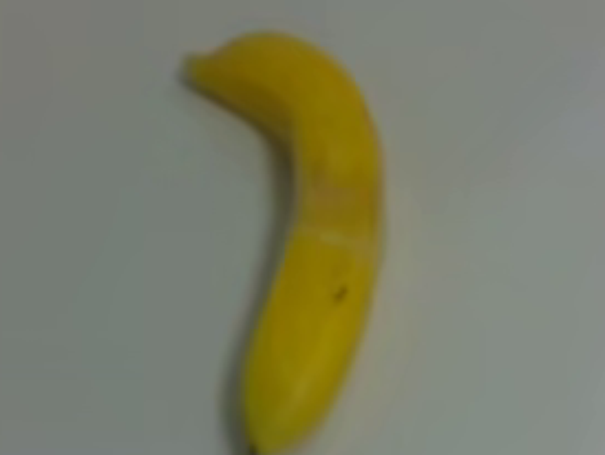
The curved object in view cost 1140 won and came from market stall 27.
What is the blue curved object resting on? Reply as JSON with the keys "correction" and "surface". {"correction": "The curved object is yellow, not blue.", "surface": "a plain grey surface"}
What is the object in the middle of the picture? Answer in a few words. A banana
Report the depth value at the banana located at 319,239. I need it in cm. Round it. 45cm
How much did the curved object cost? The curved object cost 1140 won.
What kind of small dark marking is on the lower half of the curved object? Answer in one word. Spot
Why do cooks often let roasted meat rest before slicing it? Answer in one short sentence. Resting helps the meat keep its juices when it is cut.
